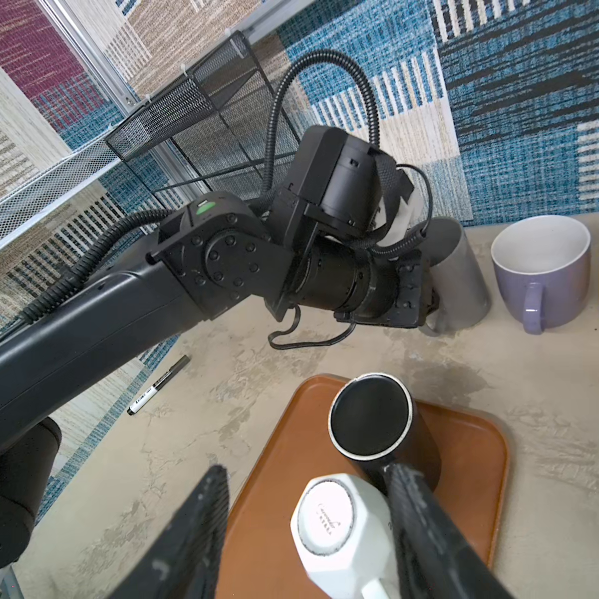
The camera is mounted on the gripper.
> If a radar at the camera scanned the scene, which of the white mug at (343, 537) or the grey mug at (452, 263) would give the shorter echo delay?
the white mug
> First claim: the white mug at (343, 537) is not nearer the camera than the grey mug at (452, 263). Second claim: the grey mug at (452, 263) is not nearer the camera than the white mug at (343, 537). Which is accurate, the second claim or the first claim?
the second claim
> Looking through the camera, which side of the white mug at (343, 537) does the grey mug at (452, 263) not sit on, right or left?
left
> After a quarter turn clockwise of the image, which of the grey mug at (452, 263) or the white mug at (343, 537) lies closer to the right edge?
the grey mug
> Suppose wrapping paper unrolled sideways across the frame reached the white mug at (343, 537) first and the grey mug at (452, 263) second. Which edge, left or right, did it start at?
left
